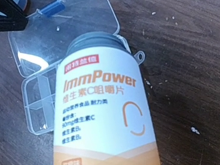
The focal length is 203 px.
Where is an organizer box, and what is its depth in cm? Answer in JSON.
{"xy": [41, 97], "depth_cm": 21.8}
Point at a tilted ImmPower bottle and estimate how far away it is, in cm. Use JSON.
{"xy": [104, 113], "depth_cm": 8.4}
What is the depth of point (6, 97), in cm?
24.8
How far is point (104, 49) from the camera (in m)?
0.107
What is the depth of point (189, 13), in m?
0.190
